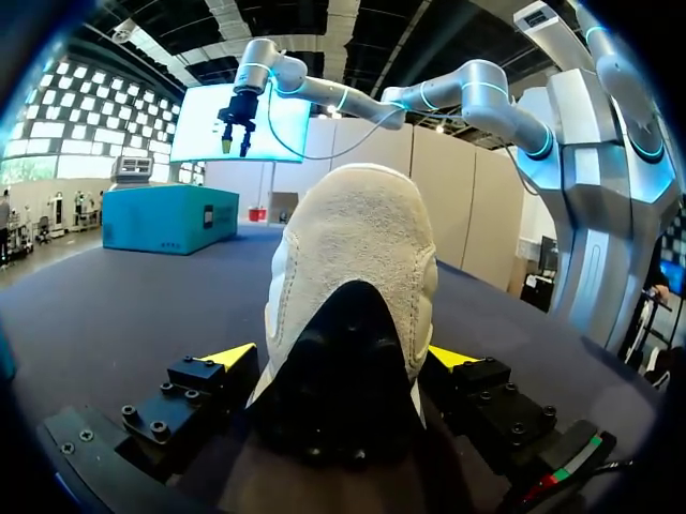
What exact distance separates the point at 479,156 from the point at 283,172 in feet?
7.220

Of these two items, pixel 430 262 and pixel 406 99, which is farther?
pixel 406 99

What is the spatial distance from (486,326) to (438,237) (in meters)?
2.252

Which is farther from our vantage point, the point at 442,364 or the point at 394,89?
the point at 394,89

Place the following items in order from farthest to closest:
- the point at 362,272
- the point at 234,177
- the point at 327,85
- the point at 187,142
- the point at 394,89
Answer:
the point at 234,177
the point at 187,142
the point at 394,89
the point at 327,85
the point at 362,272

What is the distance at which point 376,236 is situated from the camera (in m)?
0.070

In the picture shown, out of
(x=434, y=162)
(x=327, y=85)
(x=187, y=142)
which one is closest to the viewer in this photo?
(x=327, y=85)

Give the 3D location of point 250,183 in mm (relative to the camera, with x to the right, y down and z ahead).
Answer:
(-1013, -872, 2277)

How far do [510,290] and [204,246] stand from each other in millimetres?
3137

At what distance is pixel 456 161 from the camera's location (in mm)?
2067

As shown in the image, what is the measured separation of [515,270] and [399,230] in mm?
3115

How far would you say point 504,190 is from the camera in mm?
2121

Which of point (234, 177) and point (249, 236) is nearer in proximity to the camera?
point (249, 236)

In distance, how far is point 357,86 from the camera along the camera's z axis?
15.526 ft

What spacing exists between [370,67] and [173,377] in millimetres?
6158

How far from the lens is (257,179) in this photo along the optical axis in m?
2.266

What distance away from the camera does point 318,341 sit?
0.063 m

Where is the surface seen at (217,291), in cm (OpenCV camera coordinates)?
(-15.1, 3.6, 24.5)

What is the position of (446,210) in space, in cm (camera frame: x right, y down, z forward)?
(112.5, -55.3, 220.6)

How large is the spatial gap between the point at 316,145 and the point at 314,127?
201 millimetres

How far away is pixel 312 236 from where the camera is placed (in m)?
0.072

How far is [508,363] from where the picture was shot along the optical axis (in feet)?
0.491

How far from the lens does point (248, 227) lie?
3.043 feet
